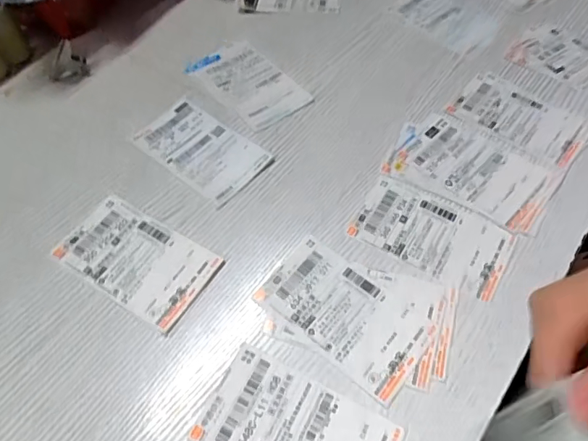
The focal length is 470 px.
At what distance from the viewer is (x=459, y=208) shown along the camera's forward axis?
417 millimetres

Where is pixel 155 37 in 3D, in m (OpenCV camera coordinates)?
(-0.162, -0.213, 0.544)

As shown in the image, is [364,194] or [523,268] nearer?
[523,268]

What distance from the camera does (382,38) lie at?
21.35 inches

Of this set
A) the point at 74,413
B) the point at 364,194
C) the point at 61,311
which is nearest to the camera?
the point at 74,413

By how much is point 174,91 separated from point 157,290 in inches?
9.18

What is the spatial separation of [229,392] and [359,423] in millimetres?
94

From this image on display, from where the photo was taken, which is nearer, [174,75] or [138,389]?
[138,389]

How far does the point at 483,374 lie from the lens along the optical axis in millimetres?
339

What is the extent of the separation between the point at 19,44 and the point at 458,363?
56.0 cm

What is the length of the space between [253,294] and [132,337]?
9.7 centimetres

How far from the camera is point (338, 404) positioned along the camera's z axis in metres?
0.329

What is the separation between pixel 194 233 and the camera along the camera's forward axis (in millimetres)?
408

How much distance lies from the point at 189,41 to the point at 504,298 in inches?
16.94

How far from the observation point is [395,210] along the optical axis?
0.418m

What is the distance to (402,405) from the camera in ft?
1.076

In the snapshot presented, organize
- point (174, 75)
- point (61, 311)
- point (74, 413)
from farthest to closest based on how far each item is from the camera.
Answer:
point (174, 75), point (61, 311), point (74, 413)

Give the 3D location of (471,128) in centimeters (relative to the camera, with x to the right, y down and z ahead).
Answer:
(17.7, -9.1, 46.7)

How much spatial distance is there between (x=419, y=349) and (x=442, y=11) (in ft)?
1.414

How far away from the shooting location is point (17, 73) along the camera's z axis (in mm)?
528

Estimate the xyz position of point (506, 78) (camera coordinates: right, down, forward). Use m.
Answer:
(0.231, -0.154, 0.508)

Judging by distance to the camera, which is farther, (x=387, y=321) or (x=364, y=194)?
(x=364, y=194)

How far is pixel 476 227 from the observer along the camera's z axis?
0.405m
